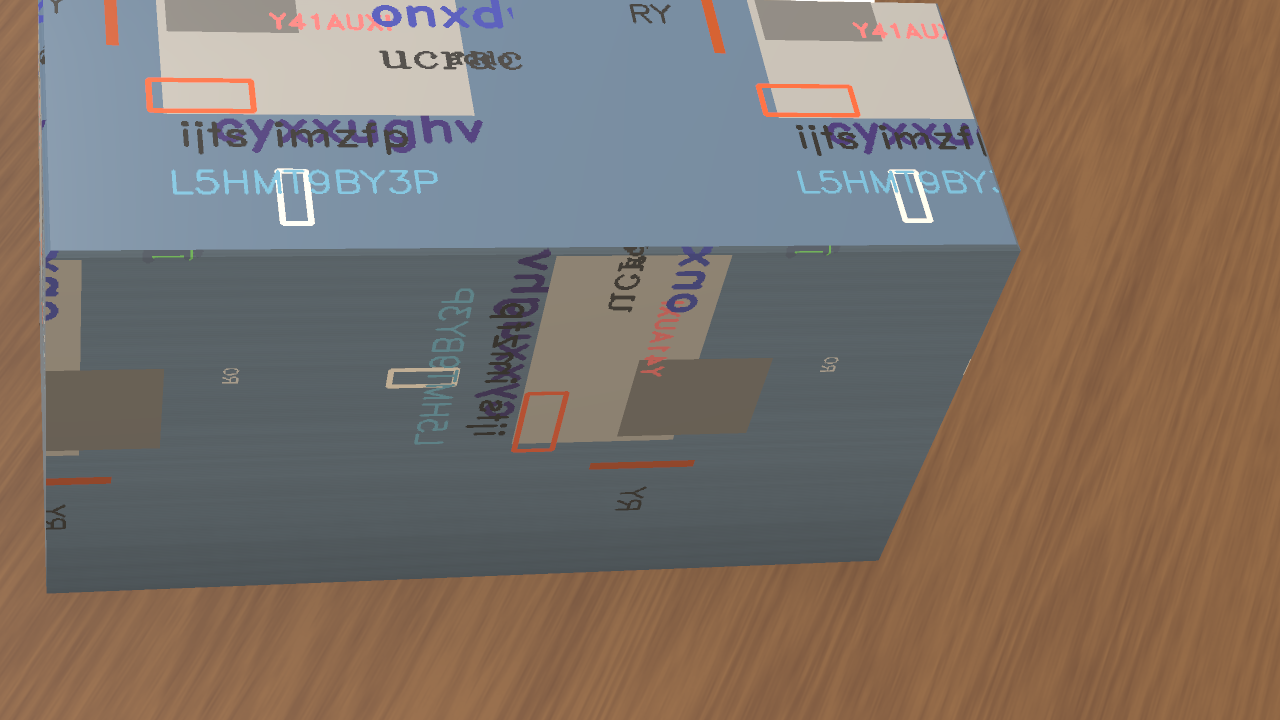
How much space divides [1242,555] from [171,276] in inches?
9.42

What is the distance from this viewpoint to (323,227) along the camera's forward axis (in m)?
0.394

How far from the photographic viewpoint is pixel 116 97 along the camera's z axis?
404 mm

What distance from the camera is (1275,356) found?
54.9 cm

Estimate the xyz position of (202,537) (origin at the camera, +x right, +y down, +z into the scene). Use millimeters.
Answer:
(-79, 32, 448)

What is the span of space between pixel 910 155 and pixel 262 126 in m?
0.111

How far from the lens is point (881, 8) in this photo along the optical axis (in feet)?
1.482

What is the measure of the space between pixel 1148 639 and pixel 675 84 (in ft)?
0.509

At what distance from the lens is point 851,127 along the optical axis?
0.431m

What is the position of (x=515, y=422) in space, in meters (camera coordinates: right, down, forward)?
(-0.022, 0.011, 0.436)

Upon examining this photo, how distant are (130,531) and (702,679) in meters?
0.110

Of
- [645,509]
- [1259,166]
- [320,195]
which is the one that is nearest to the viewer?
[320,195]

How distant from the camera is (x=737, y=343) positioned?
0.428 meters

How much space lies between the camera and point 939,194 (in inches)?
16.71

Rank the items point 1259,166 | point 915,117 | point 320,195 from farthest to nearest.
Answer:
1. point 1259,166
2. point 915,117
3. point 320,195

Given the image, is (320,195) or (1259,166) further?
(1259,166)

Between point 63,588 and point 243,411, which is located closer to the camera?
point 243,411

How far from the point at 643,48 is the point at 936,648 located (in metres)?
0.134

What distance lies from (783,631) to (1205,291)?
144 millimetres

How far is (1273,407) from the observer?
0.540 m

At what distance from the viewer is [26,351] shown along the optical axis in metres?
0.488

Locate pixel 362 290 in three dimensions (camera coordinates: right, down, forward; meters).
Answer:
(-0.045, -0.011, 0.400)
